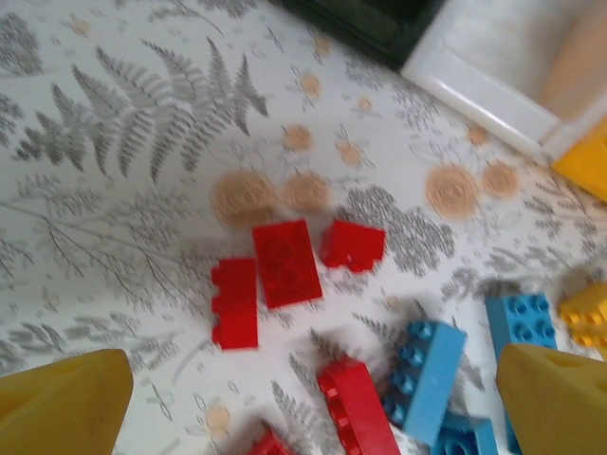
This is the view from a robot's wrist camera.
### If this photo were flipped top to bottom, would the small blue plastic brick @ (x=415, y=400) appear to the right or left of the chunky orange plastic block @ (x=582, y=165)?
left

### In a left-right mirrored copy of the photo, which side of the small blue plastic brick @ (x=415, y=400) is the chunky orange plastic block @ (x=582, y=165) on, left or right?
left

